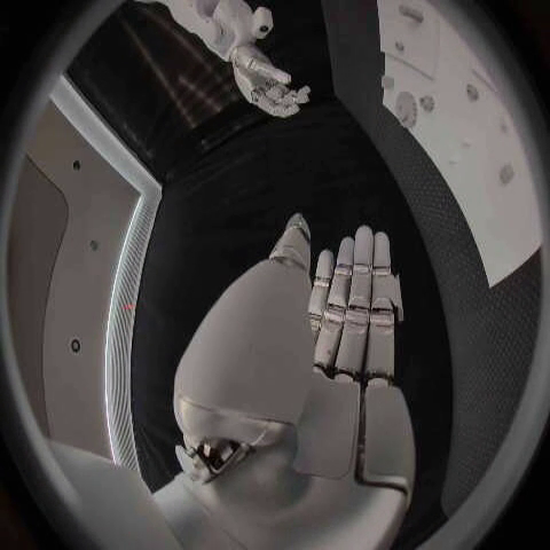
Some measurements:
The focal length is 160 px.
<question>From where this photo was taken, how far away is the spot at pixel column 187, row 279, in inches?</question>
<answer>Approximately 34.7 inches</answer>
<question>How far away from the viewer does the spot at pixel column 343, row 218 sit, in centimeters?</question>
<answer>Approximately 66.6 centimeters</answer>
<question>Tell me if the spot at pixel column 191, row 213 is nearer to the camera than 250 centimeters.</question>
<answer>Yes</answer>
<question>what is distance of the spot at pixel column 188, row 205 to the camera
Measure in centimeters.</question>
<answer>Approximately 114.3 centimeters</answer>
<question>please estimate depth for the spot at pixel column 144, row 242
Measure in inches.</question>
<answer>Approximately 43.4 inches</answer>
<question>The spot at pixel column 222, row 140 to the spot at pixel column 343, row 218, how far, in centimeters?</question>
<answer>Approximately 135.0 centimeters</answer>
